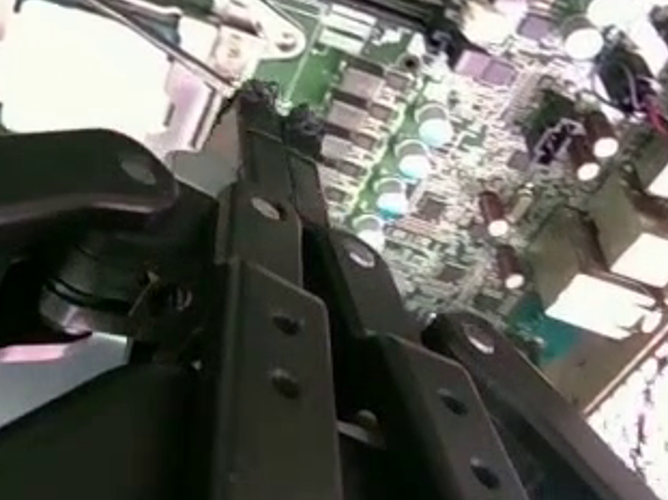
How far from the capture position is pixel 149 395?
8.2 cm

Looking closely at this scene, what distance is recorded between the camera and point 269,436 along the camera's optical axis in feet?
0.24

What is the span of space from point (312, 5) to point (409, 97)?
37 mm

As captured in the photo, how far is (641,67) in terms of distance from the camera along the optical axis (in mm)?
216

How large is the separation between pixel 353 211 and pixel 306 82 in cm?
4.6

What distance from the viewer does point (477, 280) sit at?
0.27 m

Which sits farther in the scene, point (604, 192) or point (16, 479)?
point (604, 192)

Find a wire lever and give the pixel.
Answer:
(117, 11)

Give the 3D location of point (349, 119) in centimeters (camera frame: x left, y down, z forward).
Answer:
(-0.4, -3.4, 22.5)

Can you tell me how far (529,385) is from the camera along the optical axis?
0.393 feet

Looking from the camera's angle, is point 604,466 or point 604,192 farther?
point 604,192

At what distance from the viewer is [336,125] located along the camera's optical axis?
227 mm

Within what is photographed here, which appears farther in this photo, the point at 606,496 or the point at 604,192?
the point at 604,192

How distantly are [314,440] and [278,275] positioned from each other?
3.1 cm

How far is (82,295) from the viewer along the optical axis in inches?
4.06

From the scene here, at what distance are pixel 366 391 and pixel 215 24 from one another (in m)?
0.13

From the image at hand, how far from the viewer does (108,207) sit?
0.327 ft

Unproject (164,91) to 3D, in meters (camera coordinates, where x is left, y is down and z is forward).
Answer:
(0.044, -0.042, 0.219)

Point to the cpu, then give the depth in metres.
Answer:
[69, 69], 0.213 metres
